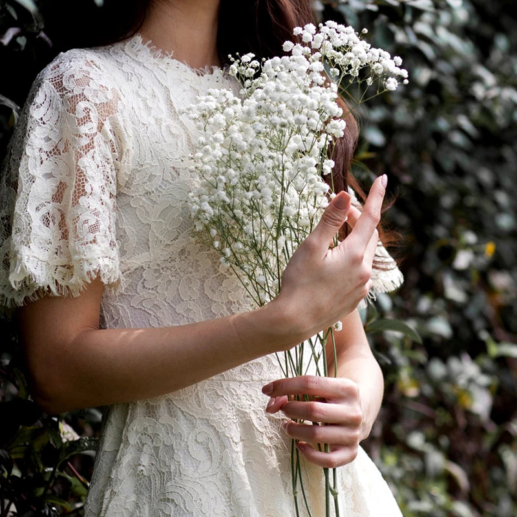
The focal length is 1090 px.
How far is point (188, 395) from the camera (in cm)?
112.2
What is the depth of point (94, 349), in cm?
105.5
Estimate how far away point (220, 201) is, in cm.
104.8
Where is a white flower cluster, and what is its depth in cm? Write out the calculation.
Position in the image: (276, 149)
Endpoints: (225, 262), (334, 23)
Size in pixels = √((334 − 225)² + (262 − 23)²) = 263 px
True size ≈ 25.0 cm
Depth = focal length × true size ÷ size in pixels = 1090 × 25.0 ÷ 263 = 103.6 cm
